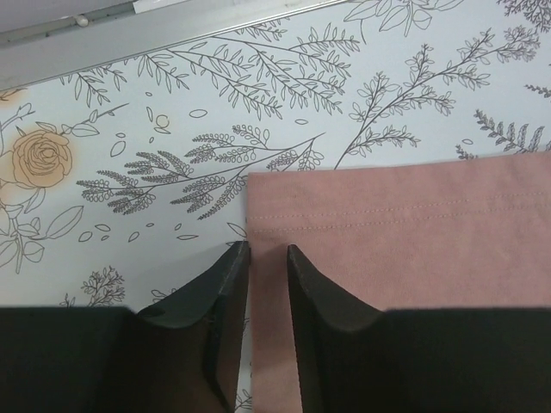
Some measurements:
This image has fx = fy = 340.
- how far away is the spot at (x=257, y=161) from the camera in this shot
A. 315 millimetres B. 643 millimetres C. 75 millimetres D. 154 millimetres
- D.
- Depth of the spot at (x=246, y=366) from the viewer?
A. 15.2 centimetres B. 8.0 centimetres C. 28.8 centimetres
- A.
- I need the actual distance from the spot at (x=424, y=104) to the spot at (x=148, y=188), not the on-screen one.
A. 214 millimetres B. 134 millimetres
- B.
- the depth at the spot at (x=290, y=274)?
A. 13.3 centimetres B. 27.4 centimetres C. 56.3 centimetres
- A.
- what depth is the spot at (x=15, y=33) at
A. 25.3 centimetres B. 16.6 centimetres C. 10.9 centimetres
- B.
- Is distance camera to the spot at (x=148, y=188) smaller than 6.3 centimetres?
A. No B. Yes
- A.
